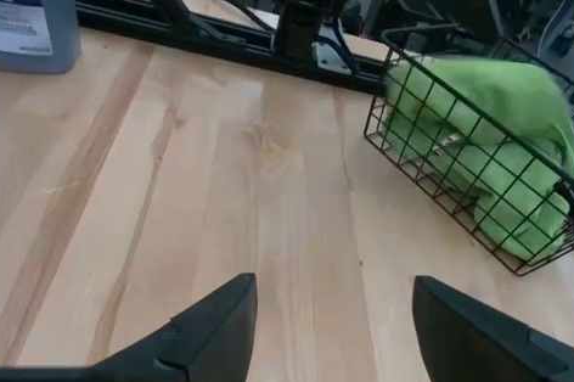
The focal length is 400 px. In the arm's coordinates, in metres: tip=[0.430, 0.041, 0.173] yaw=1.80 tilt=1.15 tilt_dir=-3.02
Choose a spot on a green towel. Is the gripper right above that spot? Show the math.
Green towel: pixel (487, 166)
Spot straight below the gripper: below the image
Offset right in the image ≈ 0.200 m
Offset up in the image ≈ 0.246 m
Image right, in the arm's axes = (cos(yaw), sin(yaw)) = (cos(1.80), sin(1.80)) = (-0.227, 0.974)
Image up, in the arm's axes = (-sin(yaw), cos(yaw)) = (-0.974, -0.227)
Move = offset right * image right + offset up * image up = 0.200 * (-0.227, 0.974) + 0.246 * (-0.974, -0.227) = (-0.285, 0.139) m
New position = tip + move = (0.430, 0.041) + (-0.285, 0.139) = (0.145, 0.180) m
Length of the move = sqrt((-0.285)^2 + 0.139^2) = 0.317 m
Lined up (within 0.02 m)? 0.317 >= 0.02, so no
